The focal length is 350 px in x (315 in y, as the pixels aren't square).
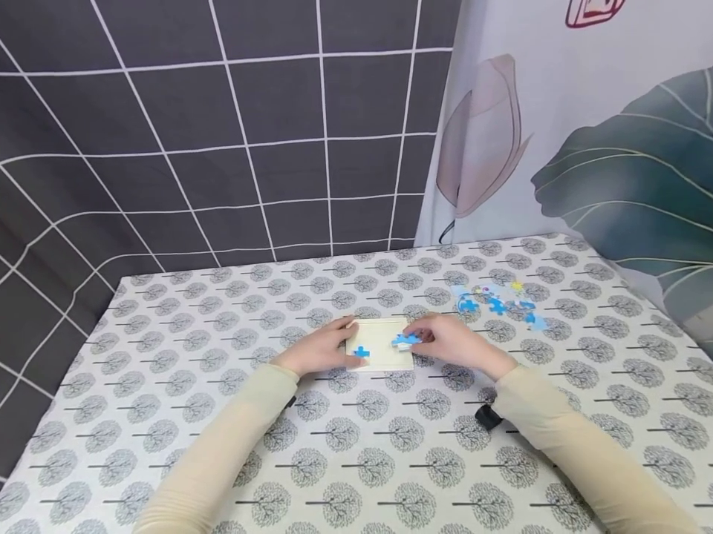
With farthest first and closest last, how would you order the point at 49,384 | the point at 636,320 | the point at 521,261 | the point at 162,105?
the point at 521,261, the point at 636,320, the point at 49,384, the point at 162,105

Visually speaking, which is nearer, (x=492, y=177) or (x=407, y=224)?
(x=492, y=177)

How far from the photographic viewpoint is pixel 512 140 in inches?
23.76

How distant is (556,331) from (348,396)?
366mm

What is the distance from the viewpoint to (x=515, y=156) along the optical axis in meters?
0.633

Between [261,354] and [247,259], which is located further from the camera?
[247,259]

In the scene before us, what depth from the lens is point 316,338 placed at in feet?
1.705

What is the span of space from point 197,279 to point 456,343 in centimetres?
53.3

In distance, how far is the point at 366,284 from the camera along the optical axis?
704mm

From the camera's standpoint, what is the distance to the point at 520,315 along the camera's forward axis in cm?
63.0

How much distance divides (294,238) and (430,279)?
0.289 metres

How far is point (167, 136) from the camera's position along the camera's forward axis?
0.499 m

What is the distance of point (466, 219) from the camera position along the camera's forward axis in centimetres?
73.3

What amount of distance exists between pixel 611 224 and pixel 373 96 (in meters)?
0.548

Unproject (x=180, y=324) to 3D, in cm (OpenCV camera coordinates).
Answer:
(-33.1, 12.2, 63.6)

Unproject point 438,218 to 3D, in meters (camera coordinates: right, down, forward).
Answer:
(0.168, -0.112, 0.733)

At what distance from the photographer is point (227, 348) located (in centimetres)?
59.7

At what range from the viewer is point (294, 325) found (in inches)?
25.00

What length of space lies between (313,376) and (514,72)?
0.586 meters

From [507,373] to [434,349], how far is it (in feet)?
0.340

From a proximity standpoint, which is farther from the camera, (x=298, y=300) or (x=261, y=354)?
(x=298, y=300)

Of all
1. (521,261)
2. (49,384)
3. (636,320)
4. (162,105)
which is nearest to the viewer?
(162,105)

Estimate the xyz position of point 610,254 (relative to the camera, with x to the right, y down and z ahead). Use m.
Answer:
(0.502, -0.027, 0.727)
